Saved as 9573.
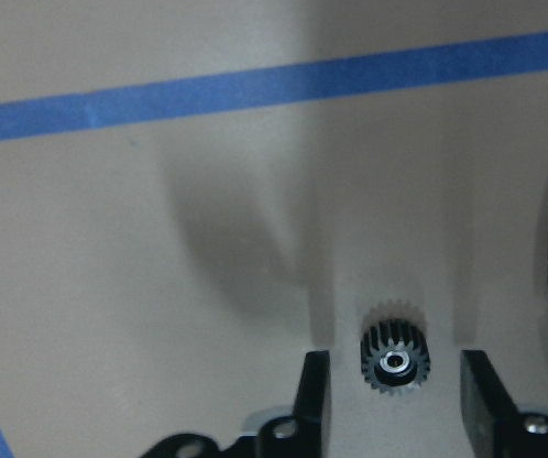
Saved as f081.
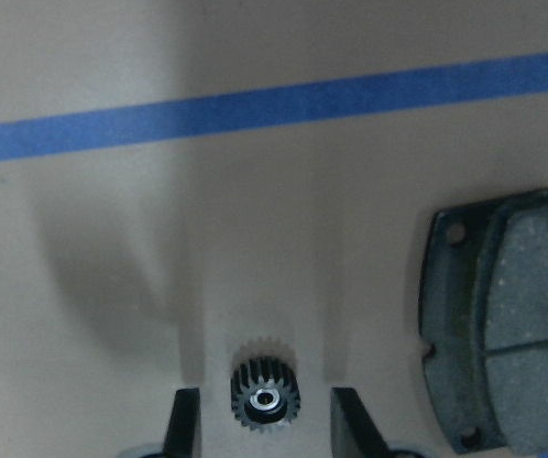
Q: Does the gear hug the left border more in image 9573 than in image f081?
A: No
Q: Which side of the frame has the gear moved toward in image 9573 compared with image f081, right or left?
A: Right
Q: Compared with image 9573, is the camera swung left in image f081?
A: No
